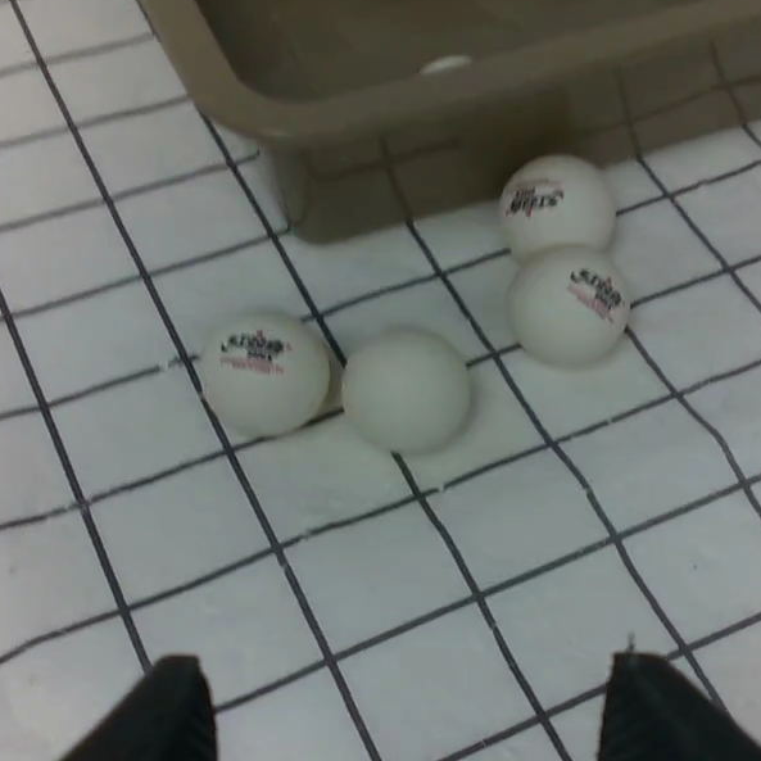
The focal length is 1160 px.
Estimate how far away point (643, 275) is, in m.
0.41
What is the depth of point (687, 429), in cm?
37.6
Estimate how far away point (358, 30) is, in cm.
47.0
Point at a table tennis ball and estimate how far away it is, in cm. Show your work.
Position in the image: (553, 199)
Opposite edges: (499, 214), (611, 195)
Size in the image = √((611 − 499)² + (214 − 195)²) = 114 px
True size ≈ 3.7 cm
Distance from the camera = focal length × true size / size in the image = 1160 × 3.7 / 114 = 37.6 cm
